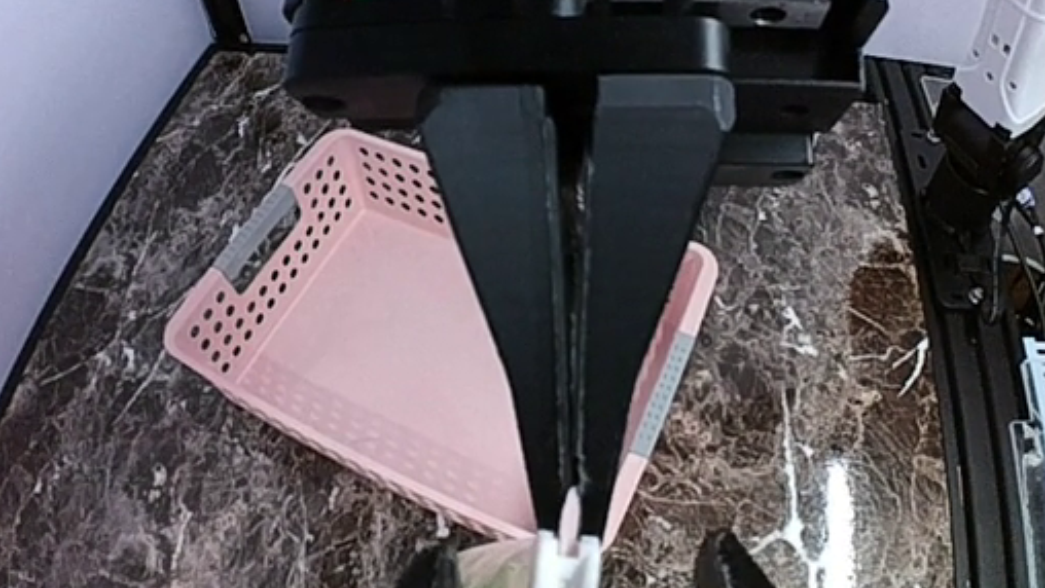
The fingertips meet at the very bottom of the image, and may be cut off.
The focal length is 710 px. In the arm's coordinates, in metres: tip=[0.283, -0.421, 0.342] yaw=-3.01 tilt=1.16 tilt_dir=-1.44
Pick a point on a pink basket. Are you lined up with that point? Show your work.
Pink basket: pixel (350, 342)
Going straight down, the gripper lands at: (581, 564)
Gap right in the image ≈ -0.156 m
Gap up in the image ≈ 0.221 m
Image right, in the arm's axes = (cos(yaw), sin(yaw)) = (cos(-3.01), sin(-3.01)) = (-0.991, -0.131)
Image up, in the arm's axes = (-sin(yaw), cos(yaw)) = (0.131, -0.991)
Move = gap right × image right + gap up × image up = -0.156 × (-0.991, -0.131) + 0.221 × (0.131, -0.991) = (0.184, -0.199) m
New position = tip + move = (0.283, -0.421) + (0.184, -0.199) = (0.467, -0.620) m
Length of the move = √(0.184² + (-0.199)²) = 0.271 m
Lined up (within 0.02 m)? 0.271 ≥ 0.02, so no
